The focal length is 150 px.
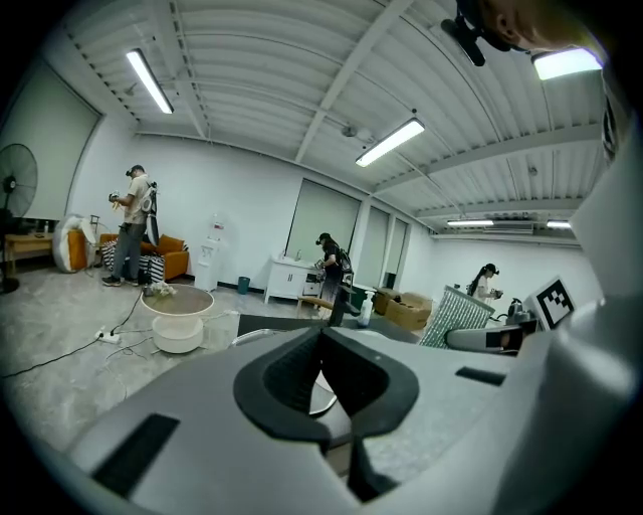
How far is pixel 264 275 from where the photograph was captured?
2.89 m

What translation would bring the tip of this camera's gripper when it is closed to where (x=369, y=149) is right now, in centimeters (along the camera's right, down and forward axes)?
(68.9, -153.5, 171.4)

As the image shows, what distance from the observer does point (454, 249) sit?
13.089 feet

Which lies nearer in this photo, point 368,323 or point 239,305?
point 368,323

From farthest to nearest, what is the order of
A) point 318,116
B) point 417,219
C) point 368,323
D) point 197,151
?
1. point 417,219
2. point 197,151
3. point 318,116
4. point 368,323

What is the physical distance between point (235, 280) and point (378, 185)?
3704 millimetres

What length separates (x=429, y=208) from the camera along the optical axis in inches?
141.61

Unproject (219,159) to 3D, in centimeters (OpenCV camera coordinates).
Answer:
(-197.6, -188.3, 237.9)

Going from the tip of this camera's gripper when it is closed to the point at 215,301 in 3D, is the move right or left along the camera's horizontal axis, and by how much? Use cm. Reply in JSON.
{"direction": "left", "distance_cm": 158.6}

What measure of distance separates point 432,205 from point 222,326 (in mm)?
5007

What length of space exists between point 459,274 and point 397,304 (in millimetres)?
3014

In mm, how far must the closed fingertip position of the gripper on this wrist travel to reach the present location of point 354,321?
699

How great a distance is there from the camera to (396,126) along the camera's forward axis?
4.915 feet

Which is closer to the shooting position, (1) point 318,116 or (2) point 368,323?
(2) point 368,323

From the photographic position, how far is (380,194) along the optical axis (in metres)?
3.43

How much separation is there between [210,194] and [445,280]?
21.899 feet

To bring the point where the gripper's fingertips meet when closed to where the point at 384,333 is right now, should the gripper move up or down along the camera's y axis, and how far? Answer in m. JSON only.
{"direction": "down", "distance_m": 0.331}

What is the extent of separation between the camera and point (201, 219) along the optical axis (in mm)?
2383

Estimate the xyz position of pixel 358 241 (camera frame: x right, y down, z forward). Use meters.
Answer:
(0.930, -0.308, 3.579)

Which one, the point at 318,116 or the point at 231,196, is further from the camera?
the point at 231,196

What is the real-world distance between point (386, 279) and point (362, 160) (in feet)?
10.64

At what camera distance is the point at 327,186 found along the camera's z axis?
128.90 inches

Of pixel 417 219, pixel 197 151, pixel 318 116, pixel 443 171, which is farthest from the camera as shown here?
pixel 417 219

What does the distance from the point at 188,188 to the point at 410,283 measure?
20.147 ft

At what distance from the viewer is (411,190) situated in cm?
303.3

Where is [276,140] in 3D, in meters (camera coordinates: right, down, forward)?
(-0.797, -2.133, 2.377)

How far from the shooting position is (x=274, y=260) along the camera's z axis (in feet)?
8.17
